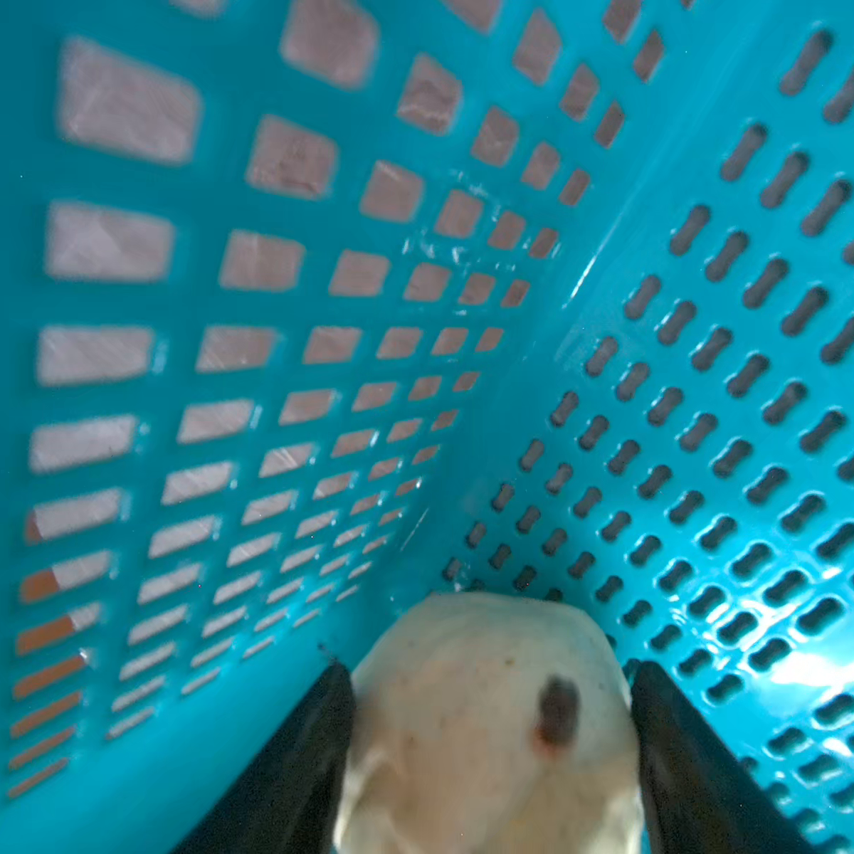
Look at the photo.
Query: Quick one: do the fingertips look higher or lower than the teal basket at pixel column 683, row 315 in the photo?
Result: lower
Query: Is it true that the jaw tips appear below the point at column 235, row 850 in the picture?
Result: no
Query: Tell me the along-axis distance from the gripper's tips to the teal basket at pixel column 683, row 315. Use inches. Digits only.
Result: 1.6
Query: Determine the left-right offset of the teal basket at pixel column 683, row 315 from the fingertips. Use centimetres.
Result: right 4.1
